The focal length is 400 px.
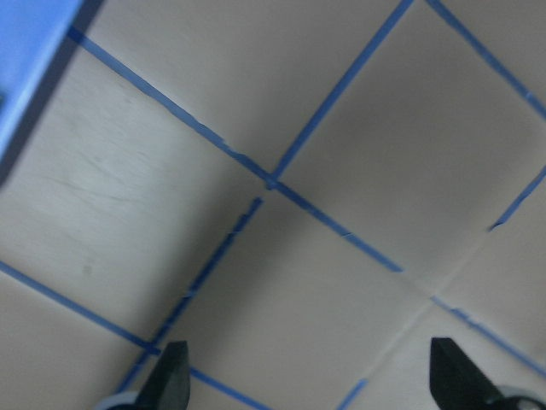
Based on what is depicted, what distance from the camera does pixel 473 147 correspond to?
0.459 meters

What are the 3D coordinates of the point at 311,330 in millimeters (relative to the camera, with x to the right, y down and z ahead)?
(46, 155, 495)

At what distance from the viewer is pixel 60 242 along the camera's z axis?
43.9cm

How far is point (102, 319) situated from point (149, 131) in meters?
0.230

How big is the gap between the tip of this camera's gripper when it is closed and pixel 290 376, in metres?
0.382

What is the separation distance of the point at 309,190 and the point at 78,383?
36.2 cm

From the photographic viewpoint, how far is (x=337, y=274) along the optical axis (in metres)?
0.480

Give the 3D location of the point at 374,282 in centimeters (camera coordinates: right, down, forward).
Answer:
(12.2, 9.3, 48.8)

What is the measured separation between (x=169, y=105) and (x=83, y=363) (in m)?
0.322

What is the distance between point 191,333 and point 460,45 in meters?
0.449

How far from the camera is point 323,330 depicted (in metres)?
0.497

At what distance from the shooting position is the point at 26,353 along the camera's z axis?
1.520ft

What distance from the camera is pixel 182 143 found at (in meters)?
0.423

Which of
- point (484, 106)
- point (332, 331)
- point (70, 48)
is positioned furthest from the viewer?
point (332, 331)

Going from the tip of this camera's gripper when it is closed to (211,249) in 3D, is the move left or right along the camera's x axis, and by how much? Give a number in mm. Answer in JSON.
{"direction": "left", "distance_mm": 86}

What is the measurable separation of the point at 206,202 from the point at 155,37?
0.582 ft

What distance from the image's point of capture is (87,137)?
41.3 centimetres

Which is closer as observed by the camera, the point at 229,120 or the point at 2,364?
the point at 229,120

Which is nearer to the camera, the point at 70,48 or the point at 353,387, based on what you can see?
the point at 70,48

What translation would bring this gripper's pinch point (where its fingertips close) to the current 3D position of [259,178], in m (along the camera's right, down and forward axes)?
(-0.030, -0.089, 0.280)

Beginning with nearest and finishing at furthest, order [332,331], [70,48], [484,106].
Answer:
[70,48], [484,106], [332,331]

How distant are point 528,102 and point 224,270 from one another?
15.75 inches

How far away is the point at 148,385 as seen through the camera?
11.6 cm

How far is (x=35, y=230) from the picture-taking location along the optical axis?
433 mm

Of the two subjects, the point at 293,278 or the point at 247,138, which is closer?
the point at 247,138

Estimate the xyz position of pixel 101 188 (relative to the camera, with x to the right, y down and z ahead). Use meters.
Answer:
(-0.188, -0.020, 0.428)

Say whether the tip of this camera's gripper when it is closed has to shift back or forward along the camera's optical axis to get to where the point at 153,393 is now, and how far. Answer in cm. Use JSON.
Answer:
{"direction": "back", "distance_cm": 4.7}
